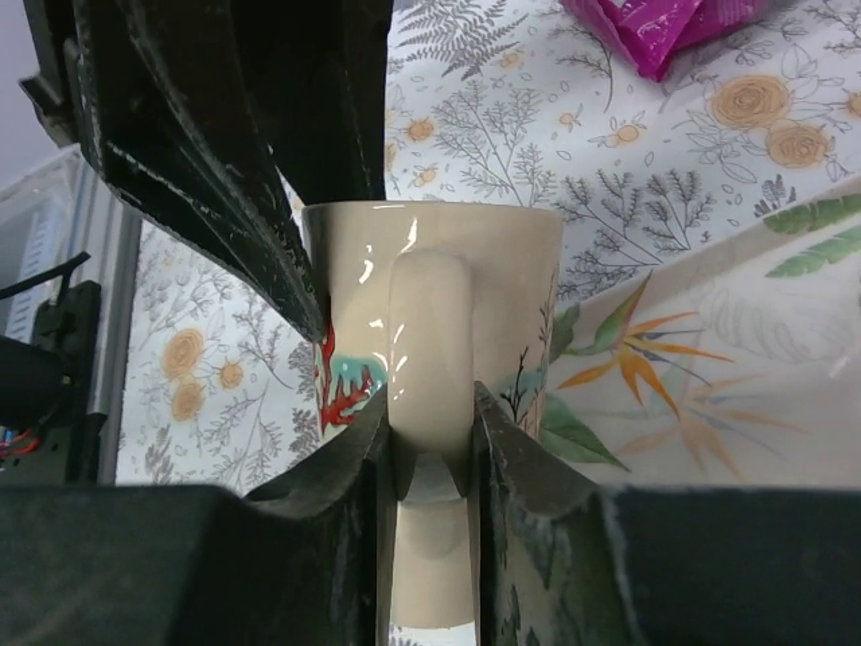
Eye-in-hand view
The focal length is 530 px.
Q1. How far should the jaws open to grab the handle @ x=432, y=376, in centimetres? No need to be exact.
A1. It's about 2 centimetres across.

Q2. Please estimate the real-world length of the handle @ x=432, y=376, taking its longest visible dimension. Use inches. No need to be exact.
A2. Best guess, 2 inches.

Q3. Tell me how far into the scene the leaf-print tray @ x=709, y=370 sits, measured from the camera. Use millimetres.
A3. It's about 244 millimetres away.

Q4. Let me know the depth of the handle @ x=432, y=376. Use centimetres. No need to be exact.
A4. Its depth is about 11 centimetres.

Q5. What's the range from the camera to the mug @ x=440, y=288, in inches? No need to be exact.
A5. It's roughly 5 inches from the lens.

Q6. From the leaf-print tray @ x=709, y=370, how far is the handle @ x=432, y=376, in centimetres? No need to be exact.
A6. Estimated: 18 centimetres.

